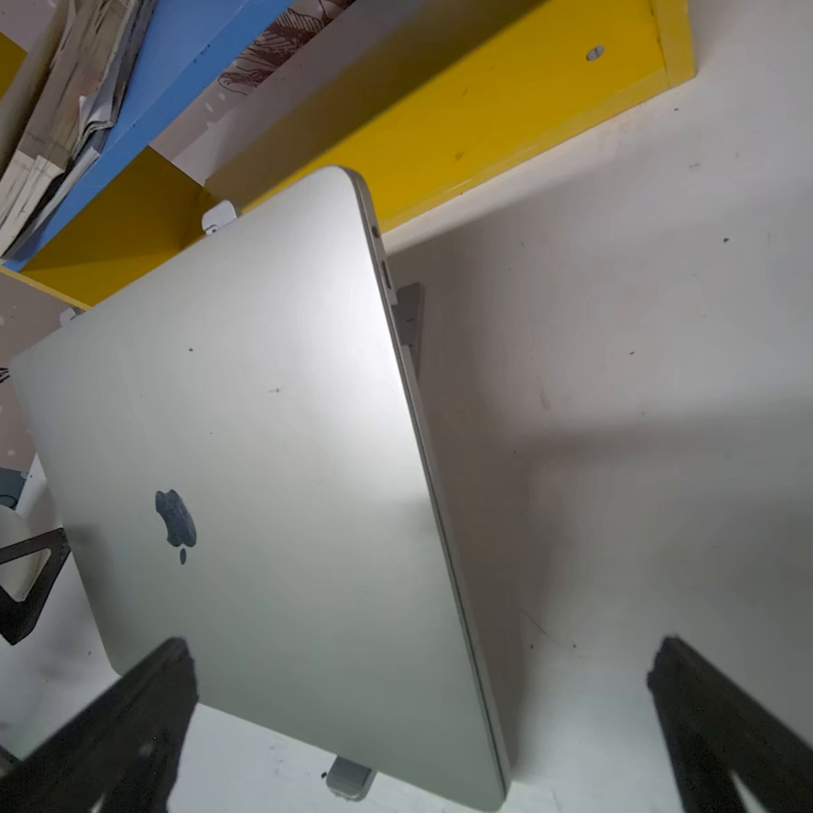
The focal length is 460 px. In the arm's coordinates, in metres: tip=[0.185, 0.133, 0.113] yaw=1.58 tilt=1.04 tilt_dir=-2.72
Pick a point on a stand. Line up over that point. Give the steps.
Stand: at (351, 778)
Spot straight below the gripper: (583, 651)
Offset right in the picture ≈ -0.104 m
Offset up in the picture ≈ -0.049 m
Picture right, in the arm's axes = (cos(yaw), sin(yaw)) = (cos(1.58), sin(1.58)) = (-0.009, 1.000)
Picture up, in the arm's axes = (-sin(yaw), cos(yaw)) = (-1.000, -0.009)
Move = offset right × picture right + offset up × picture up = -0.104 × (-0.009, 1.000) + (-0.049) × (-1.000, -0.009) = (0.050, -0.104) m
Target = tip + move = (0.185, 0.133) + (0.050, -0.104) = (0.235, 0.029) m
Length of the move = √(0.050² + (-0.104)²) = 0.115 m
Already lined up (within 0.02 m)? 0.115 ≥ 0.02, so no
